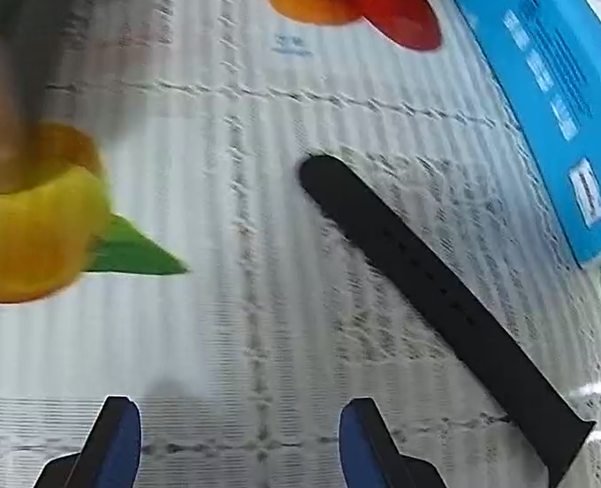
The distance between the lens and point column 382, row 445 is 3.8in.
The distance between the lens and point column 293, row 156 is 7.2in.
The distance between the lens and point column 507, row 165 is 8.3in.
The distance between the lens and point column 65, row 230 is 5.9in.
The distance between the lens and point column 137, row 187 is 6.4in.
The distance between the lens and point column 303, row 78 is 7.9in.
